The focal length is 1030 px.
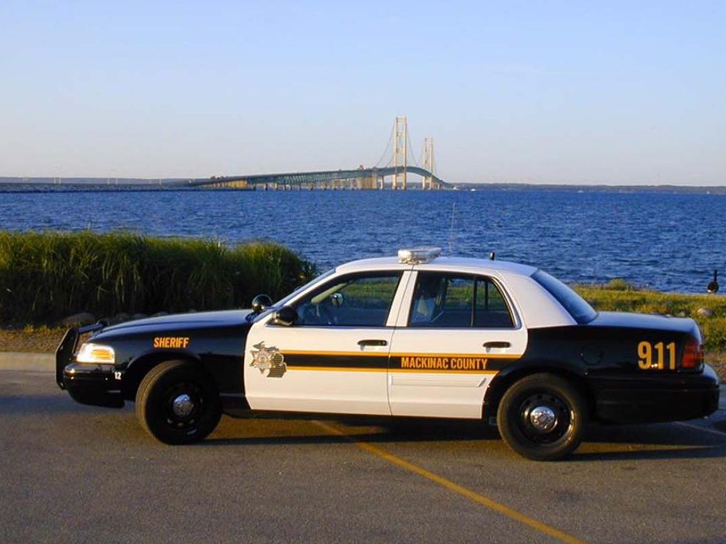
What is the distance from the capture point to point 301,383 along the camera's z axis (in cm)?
786

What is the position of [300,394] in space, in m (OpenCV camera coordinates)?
(-0.48, 0.94, 7.87)

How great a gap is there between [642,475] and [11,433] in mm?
4958

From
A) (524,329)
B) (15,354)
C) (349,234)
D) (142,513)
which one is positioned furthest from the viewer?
(349,234)

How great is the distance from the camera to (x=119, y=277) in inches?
573

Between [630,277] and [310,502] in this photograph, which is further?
[630,277]

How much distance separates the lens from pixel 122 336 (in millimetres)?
8239

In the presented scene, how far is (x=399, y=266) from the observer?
8.09 meters

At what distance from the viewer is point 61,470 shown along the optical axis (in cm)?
732

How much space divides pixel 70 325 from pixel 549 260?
2652 centimetres

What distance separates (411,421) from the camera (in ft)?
28.6

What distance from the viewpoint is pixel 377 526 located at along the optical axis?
6.12 meters

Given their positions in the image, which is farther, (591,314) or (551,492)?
(591,314)

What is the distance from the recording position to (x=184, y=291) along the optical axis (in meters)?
15.0

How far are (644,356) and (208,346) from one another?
3.30 metres

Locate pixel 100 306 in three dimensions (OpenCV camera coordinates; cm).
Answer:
(-367, 48, 1446)

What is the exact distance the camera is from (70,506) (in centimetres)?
646

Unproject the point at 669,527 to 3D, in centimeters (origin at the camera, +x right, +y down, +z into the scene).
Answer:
(184, 153, 618)

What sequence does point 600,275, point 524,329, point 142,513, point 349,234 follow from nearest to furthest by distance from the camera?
point 142,513 < point 524,329 < point 600,275 < point 349,234

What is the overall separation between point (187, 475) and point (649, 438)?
3.83 meters

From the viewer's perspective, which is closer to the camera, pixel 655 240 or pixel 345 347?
pixel 345 347

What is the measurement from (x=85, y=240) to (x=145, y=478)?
844cm

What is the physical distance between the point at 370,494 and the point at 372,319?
5.38ft
